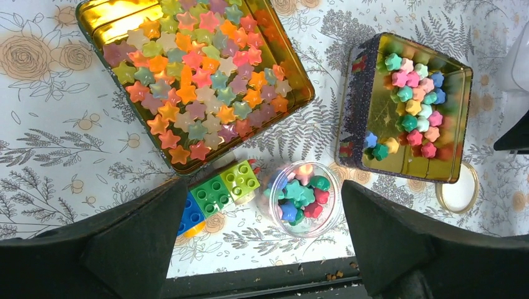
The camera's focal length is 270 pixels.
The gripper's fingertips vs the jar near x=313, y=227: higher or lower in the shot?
Higher
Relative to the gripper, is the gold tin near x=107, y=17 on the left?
Yep
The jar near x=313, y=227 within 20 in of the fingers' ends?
Yep
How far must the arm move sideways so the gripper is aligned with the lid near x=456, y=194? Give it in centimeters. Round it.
Right 32 cm
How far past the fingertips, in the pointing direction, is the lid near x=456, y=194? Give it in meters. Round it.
0.15 m
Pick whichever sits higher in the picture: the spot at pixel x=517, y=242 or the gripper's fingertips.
The gripper's fingertips
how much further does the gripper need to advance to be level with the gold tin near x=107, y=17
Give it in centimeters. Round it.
17 cm
